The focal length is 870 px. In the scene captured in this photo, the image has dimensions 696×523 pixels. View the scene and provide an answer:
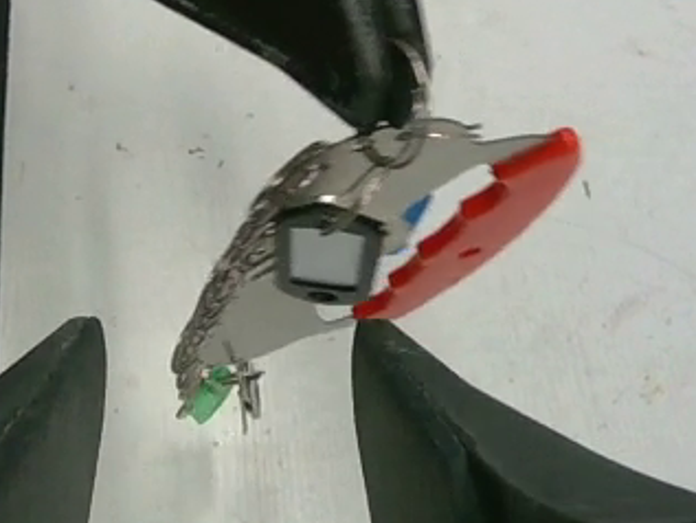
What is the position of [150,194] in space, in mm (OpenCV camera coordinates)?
(-110, -37, 472)

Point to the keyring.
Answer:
(358, 253)

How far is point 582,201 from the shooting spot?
0.538m

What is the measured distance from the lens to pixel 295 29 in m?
0.161

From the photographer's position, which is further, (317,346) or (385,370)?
(317,346)

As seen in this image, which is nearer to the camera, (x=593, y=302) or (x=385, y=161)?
(x=385, y=161)

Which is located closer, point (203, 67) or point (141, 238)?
point (141, 238)

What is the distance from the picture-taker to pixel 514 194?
159 mm

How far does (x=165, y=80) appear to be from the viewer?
50.5 cm

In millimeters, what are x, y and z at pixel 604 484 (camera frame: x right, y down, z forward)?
(22, 19, 79)

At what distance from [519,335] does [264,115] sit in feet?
0.629

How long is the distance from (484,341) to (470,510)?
411 millimetres

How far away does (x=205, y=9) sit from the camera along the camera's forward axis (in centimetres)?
17.8

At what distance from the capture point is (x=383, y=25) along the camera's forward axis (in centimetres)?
14.9

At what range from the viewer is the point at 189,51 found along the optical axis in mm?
517

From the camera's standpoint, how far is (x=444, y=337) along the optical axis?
0.479m

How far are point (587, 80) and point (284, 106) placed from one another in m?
0.204
